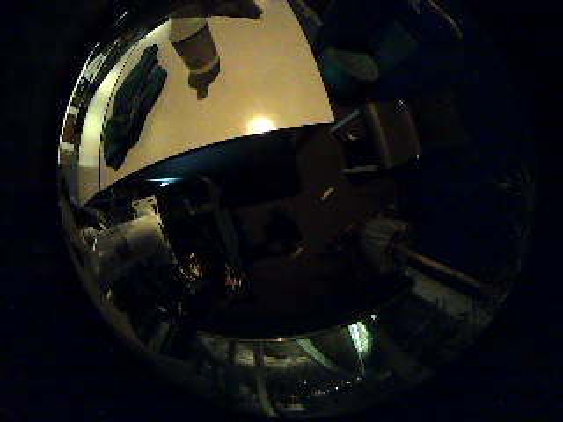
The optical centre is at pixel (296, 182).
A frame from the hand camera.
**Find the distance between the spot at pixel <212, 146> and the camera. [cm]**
24.8 cm

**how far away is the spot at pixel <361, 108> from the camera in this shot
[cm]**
71.8 cm

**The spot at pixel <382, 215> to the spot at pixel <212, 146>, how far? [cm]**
161.0 cm

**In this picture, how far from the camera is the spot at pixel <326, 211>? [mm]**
1156 mm

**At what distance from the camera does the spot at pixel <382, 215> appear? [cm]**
129.1 cm

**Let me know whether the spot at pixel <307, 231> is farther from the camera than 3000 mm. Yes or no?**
no

